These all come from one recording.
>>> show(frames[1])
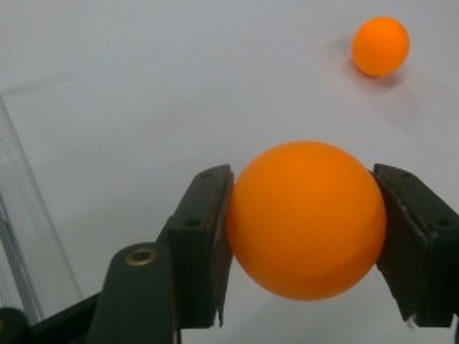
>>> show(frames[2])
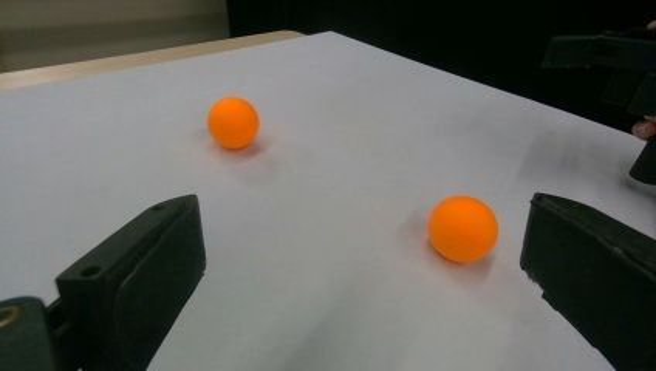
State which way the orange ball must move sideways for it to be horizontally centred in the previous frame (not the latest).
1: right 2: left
2
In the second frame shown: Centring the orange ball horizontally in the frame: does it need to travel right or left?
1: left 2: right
1
